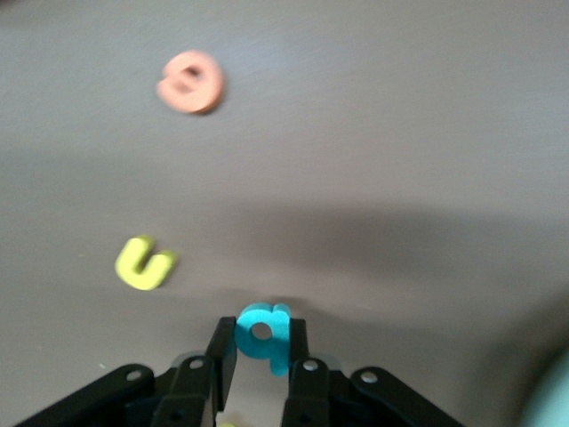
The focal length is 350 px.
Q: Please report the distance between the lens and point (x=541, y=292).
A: approx. 171 millimetres
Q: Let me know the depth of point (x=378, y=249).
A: approx. 173 millimetres
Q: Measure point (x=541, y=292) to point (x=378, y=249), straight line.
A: approx. 85 millimetres
